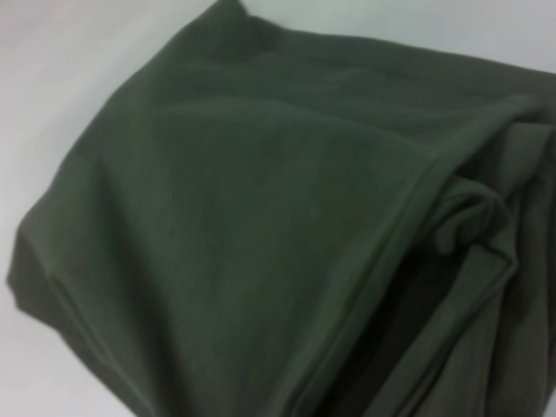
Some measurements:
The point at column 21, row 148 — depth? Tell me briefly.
Close to 419mm.
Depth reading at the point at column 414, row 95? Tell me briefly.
It's 293mm away.
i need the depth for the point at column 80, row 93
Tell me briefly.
428mm from the camera.
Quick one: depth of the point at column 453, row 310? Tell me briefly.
I'd estimate 215mm.
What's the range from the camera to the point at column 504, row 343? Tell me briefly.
The depth is 209mm.
